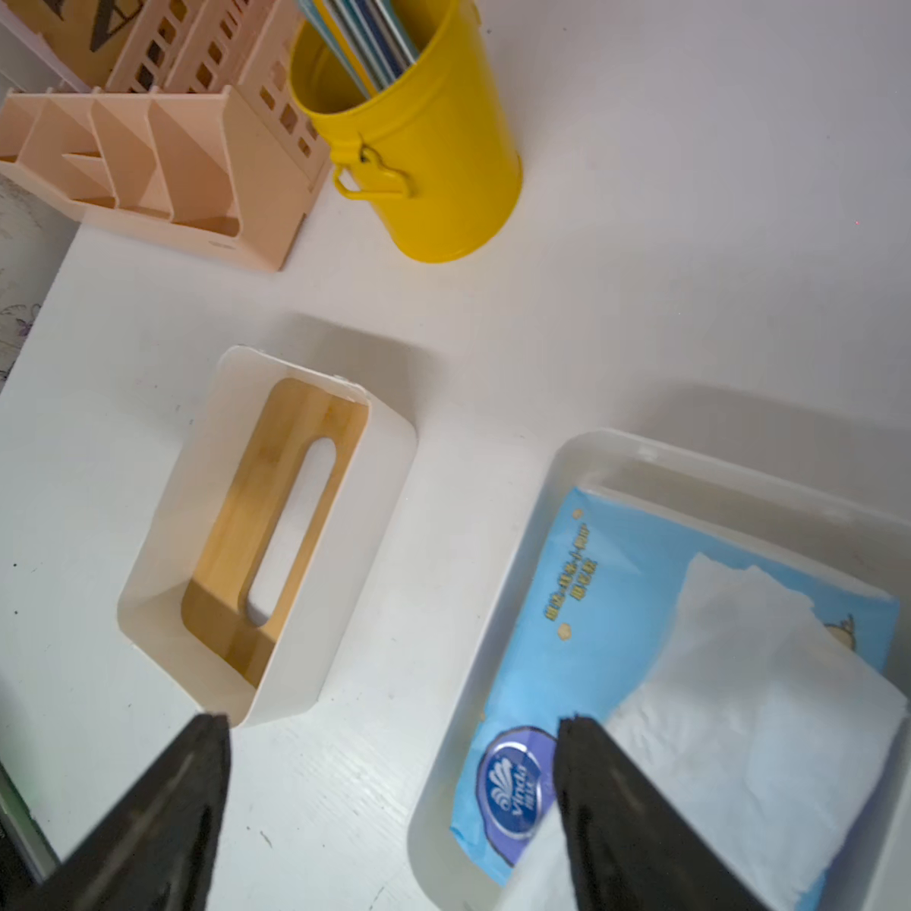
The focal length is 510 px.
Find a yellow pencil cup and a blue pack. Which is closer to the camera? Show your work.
Yellow pencil cup: pixel (420, 143), depth ≈ 24.4 cm
Blue pack: pixel (592, 628), depth ≈ 18.0 cm
Depths: 18.0 < 24.4
Closer: blue pack
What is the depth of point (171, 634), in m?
0.320
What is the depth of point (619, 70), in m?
0.301
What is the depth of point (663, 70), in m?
0.288
